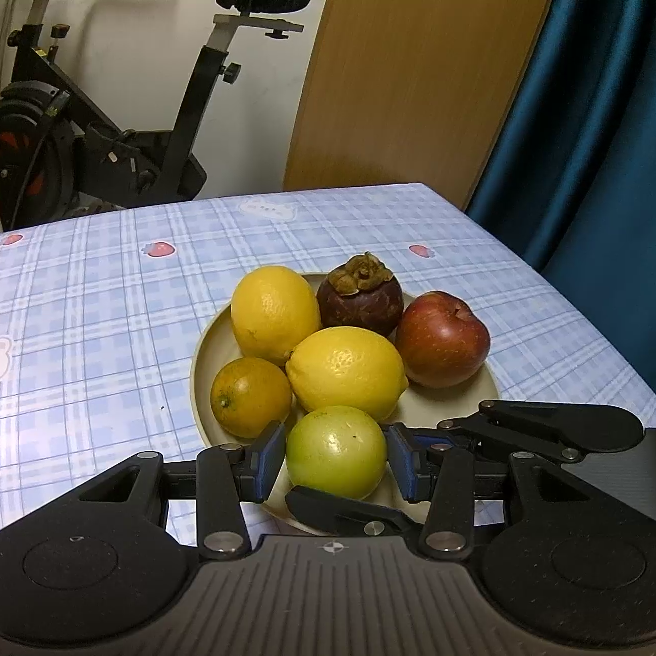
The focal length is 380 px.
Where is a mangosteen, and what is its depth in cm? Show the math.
Position in the image: (362, 298)
Edge pixels: (319, 285), (403, 299)
Span in pixels = √((403 − 319)² + (299 − 285)²) = 85 px
Physical span ≈ 5.6 cm
Distance from the camera = focal length × physical span / span in pixels = 380 × 5.6 / 85 = 25.0 cm
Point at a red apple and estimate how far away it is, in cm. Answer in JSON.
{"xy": [442, 338], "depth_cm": 21.7}
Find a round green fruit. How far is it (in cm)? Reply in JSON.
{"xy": [336, 449], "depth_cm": 14.4}
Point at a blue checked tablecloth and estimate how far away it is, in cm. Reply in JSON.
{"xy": [64, 313], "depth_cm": 23.0}
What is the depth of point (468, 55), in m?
0.408
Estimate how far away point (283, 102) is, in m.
0.984
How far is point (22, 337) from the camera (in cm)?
20.5
